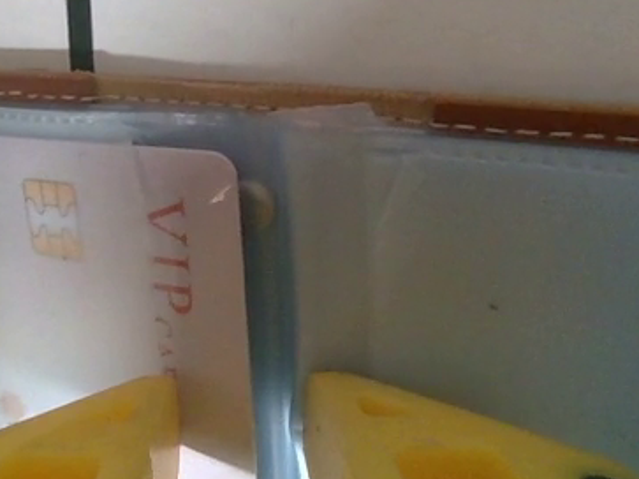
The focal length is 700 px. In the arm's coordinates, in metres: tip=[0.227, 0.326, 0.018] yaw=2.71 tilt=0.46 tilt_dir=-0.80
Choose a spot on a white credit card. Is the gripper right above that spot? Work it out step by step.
White credit card: pixel (83, 261)
Where the gripper would land: (245, 410)
Gap right in the picture ≈ -0.023 m
Gap up in the picture ≈ 0.019 m
Picture right, in the arm's axes = (cos(yaw), sin(yaw)) = (cos(2.71), sin(2.71)) = (-0.908, 0.418)
Picture up, in the arm's axes = (-sin(yaw), cos(yaw)) = (-0.418, -0.908)
Move = gap right * picture right + gap up * picture up = -0.023 * (-0.908, 0.418) + 0.019 * (-0.418, -0.908) = (0.013, -0.027) m
Target = tip + move = (0.227, 0.326) + (0.013, -0.027) = (0.240, 0.299) m
Length of the move = sqrt(0.013^2 + (-0.027)^2) = 0.030 m
Lined up (within 0.02 m)? 0.030 >= 0.02, so no
